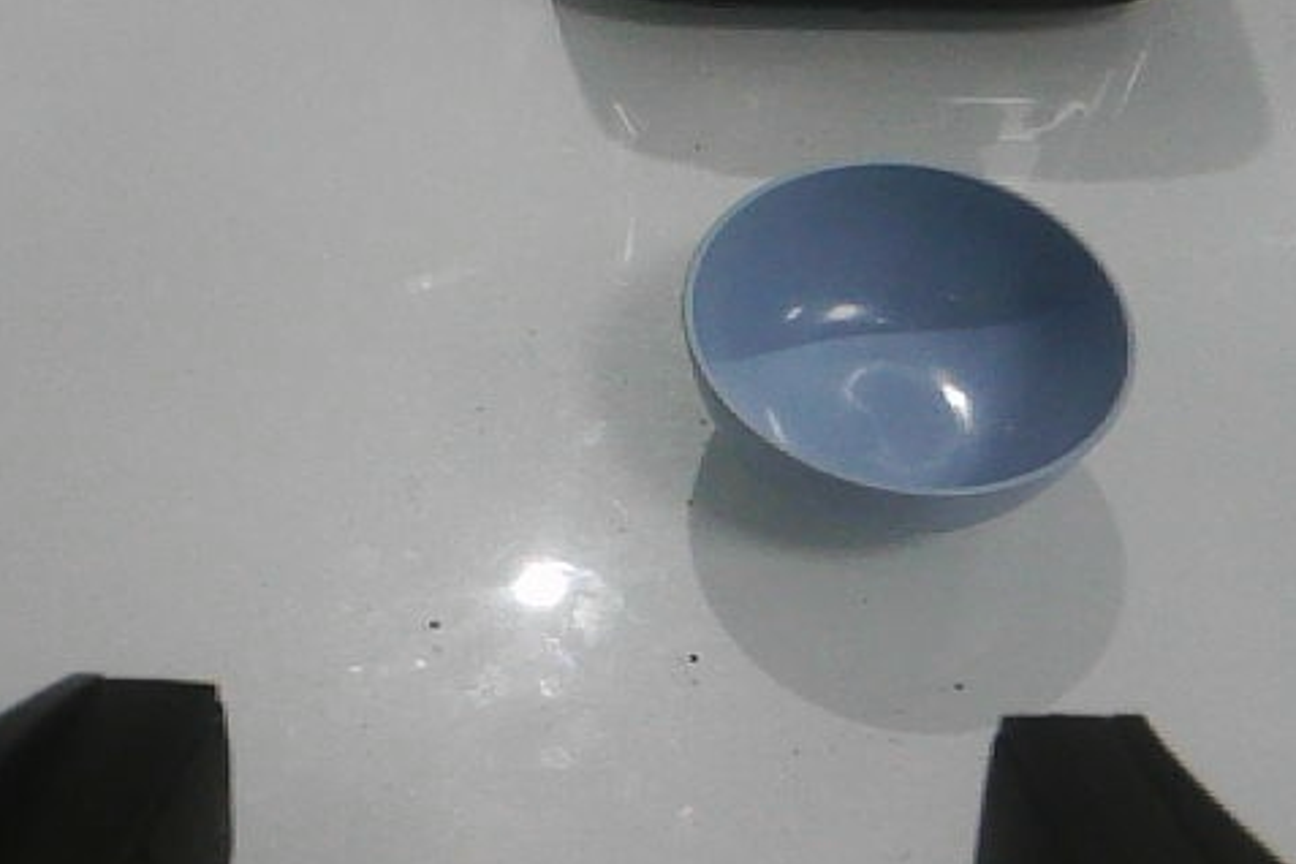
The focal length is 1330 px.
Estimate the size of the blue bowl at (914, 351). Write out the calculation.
Actual size ≈ 13.2 cm
Edge pixels: (687, 291), (1120, 396)
Apparent size = √((1120 − 687)² + (396 − 291)²) = 446 px
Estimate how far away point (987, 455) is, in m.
0.430
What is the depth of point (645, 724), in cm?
38.3
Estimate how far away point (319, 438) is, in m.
0.441
